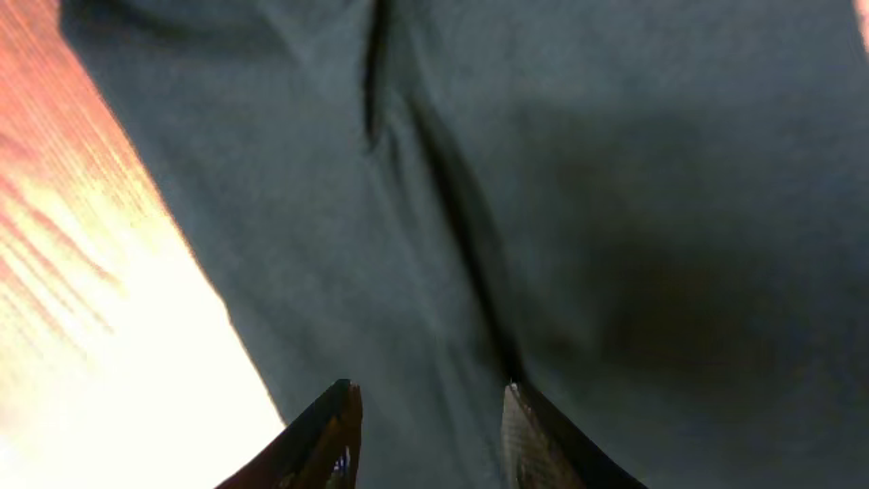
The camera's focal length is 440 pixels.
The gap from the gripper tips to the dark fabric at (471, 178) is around 6.9 centimetres.
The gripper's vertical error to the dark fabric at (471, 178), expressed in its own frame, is 3.3 centimetres up.
